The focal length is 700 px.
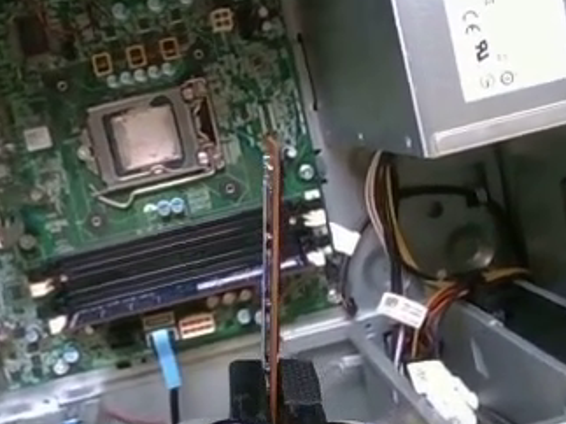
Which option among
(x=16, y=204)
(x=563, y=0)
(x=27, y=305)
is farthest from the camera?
(x=27, y=305)

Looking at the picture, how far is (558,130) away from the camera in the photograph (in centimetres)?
33.3

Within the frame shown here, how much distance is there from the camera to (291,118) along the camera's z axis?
1.251 feet

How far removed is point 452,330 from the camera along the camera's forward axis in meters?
0.382

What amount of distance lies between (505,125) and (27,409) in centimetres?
29.9

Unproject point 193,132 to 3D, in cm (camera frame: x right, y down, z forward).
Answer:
(-4.8, -4.3, 36.9)

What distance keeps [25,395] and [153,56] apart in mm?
204

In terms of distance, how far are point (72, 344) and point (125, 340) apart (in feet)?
0.098

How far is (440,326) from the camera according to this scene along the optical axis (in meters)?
0.400

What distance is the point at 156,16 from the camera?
361 millimetres

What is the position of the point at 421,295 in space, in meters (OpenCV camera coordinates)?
(0.079, 0.048, 0.415)

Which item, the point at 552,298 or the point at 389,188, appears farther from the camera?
the point at 389,188

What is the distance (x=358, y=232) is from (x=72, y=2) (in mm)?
202

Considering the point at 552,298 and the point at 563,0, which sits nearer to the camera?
the point at 563,0

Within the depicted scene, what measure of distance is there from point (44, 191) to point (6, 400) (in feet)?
0.406

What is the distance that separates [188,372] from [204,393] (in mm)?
16

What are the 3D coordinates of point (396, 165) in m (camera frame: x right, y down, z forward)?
(0.062, -0.026, 0.388)

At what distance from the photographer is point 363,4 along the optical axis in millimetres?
269

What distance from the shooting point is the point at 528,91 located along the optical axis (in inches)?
9.91

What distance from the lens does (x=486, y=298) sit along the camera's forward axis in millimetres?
348

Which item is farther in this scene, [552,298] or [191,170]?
[191,170]

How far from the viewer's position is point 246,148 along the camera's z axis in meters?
0.379

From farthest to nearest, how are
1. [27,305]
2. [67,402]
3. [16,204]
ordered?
[67,402]
[27,305]
[16,204]
